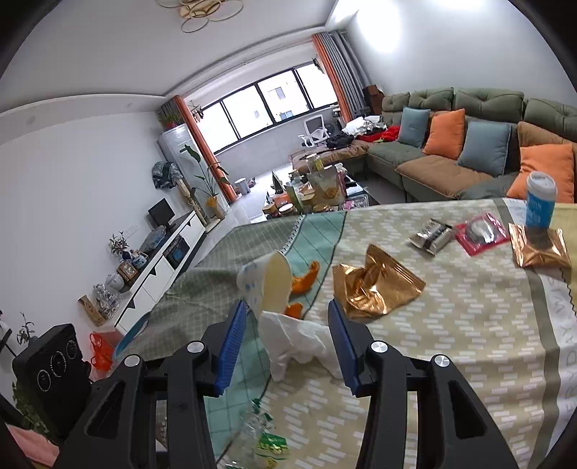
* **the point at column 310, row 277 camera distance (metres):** 0.29
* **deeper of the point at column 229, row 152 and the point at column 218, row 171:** point at column 229, row 152
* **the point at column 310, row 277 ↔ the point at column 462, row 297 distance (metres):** 0.19
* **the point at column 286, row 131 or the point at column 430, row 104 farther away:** point at column 286, row 131
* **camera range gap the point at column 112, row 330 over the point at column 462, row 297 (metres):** 1.07
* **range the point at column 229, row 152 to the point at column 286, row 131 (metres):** 1.36
